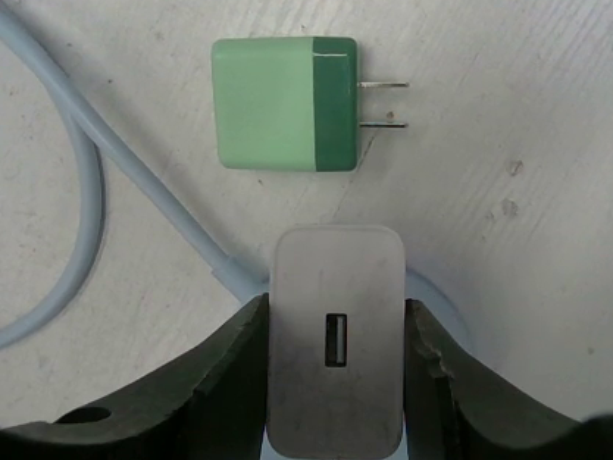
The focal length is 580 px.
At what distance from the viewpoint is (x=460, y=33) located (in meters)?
0.191

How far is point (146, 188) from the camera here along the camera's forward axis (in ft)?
0.714

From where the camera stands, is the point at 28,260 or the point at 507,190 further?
the point at 28,260

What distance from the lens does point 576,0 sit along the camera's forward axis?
0.183m

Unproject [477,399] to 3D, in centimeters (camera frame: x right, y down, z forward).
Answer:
(2.5, 2.5, 8.1)

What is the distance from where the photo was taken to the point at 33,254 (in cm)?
23.4

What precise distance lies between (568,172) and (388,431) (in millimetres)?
121

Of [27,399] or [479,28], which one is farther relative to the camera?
[27,399]

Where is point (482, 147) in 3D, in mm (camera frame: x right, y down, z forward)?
(63, -29, 200)

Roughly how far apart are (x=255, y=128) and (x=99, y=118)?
65mm

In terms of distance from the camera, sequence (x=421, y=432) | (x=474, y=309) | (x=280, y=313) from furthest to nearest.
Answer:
(x=474, y=309) > (x=280, y=313) > (x=421, y=432)

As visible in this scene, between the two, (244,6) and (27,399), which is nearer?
(244,6)

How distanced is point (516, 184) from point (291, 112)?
0.281 ft

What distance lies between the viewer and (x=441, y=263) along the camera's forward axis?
0.214 meters

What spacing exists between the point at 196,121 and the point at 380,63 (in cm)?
6.8

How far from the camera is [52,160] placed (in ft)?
0.727

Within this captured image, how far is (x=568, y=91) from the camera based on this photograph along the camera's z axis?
19.1cm

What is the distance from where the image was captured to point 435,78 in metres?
0.196

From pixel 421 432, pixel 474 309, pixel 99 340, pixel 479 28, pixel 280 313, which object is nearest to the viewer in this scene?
pixel 421 432

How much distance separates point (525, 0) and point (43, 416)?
0.252 meters

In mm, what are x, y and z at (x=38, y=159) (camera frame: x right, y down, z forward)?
(-98, -26, 222)

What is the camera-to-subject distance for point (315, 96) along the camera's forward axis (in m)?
0.176

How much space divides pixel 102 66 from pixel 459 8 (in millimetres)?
124
